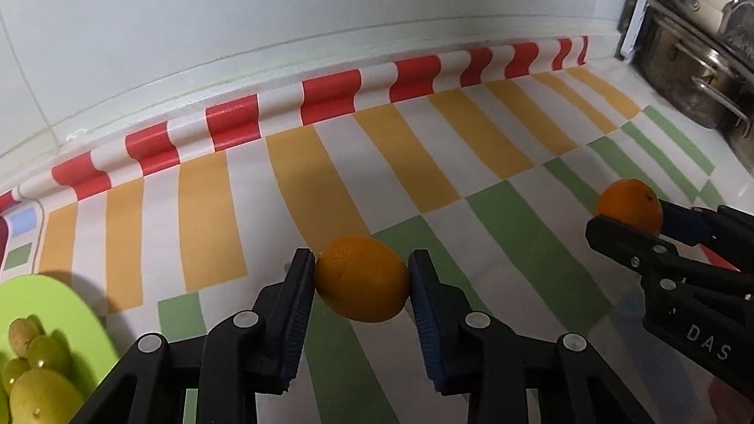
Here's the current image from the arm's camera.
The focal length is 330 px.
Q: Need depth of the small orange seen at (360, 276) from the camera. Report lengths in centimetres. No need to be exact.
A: It's 10 centimetres away.
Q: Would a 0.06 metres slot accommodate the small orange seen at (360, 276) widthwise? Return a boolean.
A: true
